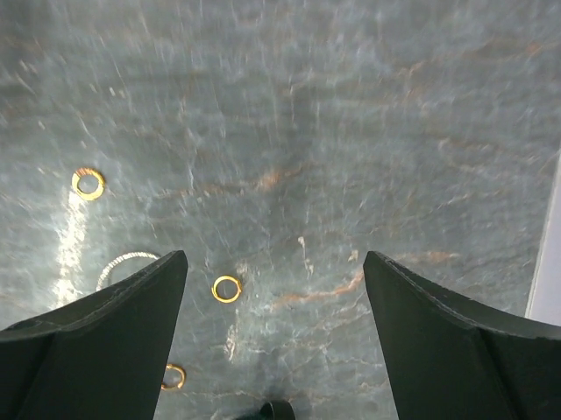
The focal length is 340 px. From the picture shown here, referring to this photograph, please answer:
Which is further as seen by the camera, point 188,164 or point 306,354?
point 306,354

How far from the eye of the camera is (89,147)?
0.829ft

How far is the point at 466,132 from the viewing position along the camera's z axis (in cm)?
30.5

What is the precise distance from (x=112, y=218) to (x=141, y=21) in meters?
0.149

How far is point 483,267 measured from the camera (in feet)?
1.039

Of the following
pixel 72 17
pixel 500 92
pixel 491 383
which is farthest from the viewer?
pixel 500 92

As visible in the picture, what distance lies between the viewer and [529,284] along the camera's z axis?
32.7 cm

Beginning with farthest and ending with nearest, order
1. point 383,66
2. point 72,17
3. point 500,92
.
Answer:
point 500,92, point 383,66, point 72,17

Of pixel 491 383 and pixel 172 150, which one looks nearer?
pixel 491 383

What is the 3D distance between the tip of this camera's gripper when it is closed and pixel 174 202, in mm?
143

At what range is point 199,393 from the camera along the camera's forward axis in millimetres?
278

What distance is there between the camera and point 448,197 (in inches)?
12.04

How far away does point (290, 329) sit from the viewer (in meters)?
0.288

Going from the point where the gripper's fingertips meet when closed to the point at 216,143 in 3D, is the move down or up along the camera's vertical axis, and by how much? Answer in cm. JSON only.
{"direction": "up", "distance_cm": 7.4}

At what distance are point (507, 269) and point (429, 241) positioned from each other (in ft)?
0.289

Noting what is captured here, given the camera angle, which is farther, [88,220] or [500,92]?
[500,92]

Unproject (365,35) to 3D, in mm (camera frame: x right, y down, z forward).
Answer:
(72, -146, 284)

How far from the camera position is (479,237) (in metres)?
0.314

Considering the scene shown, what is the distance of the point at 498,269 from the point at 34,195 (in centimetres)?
39.7

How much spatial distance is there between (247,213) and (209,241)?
0.037 metres

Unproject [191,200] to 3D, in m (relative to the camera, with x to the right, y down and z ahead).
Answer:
(-0.068, -0.008, 0.268)

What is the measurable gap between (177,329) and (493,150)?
0.318 meters

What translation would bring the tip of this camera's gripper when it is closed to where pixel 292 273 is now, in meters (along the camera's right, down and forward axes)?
(0.013, 0.031, 0.136)

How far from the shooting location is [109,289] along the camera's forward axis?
0.101 meters

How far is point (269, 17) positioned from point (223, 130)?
9.7cm

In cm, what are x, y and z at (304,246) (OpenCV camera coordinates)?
(2.1, 3.0, 28.6)

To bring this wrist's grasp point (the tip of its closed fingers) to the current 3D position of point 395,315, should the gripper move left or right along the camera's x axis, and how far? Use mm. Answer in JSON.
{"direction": "right", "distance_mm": 40}
